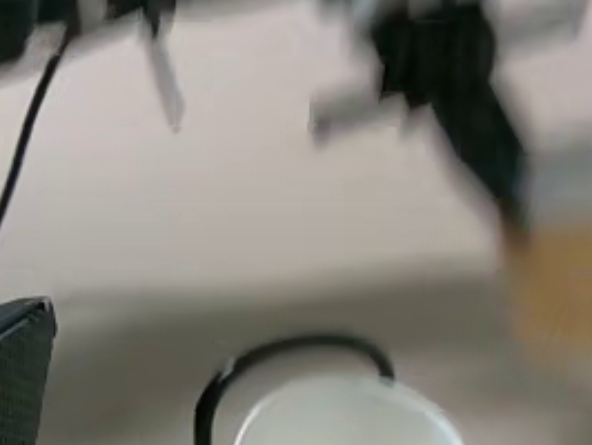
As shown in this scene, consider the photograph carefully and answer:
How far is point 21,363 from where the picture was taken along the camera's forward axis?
3.57 inches

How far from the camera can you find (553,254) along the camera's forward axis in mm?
368

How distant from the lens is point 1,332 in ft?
0.29

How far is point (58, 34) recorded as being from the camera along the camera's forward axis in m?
0.38

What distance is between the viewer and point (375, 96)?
389 millimetres

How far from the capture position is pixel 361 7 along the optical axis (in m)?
0.35

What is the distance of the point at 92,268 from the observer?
49.0 cm

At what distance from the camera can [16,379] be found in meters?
0.09

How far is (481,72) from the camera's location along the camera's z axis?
0.36m
